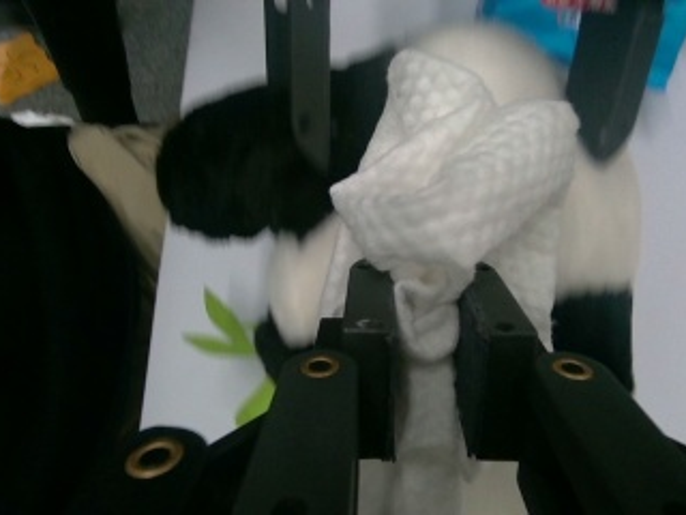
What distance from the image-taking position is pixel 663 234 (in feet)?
0.837

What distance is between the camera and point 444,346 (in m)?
0.090

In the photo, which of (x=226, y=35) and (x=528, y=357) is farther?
(x=226, y=35)

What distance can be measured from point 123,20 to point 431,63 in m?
1.340

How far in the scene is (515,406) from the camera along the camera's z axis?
0.074 m

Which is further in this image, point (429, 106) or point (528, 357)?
point (429, 106)

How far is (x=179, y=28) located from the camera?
1177 mm

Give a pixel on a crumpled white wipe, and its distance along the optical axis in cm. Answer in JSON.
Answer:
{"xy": [459, 183], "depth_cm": 8.1}

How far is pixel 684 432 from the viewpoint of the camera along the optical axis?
21.8 centimetres

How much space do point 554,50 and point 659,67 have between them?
59 mm

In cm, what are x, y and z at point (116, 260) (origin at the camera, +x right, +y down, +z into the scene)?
(-15.5, 0.2, 32.9)

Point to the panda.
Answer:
[241,172]

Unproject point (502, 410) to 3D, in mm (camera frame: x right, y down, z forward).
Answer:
(26, 25, 75)

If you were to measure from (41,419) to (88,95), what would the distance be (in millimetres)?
353

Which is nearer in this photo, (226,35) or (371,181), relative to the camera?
(371,181)

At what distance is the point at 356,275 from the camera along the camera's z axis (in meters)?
0.093

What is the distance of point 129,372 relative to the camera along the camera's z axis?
31.8 centimetres

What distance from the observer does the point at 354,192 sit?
0.089m

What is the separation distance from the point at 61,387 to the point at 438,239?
0.276 metres
